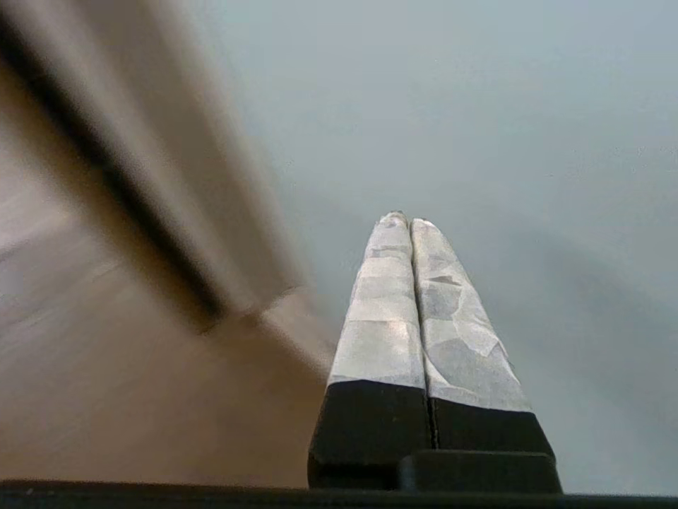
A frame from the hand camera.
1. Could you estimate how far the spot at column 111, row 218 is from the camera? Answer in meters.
0.812 meters.
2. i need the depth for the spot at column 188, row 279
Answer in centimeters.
111.3 centimeters.
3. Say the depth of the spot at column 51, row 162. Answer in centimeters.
69.4 centimeters.
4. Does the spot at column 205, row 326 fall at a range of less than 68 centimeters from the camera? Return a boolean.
False
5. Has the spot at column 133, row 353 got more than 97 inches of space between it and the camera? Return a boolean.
False
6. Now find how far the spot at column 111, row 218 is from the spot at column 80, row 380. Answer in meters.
0.520 meters.
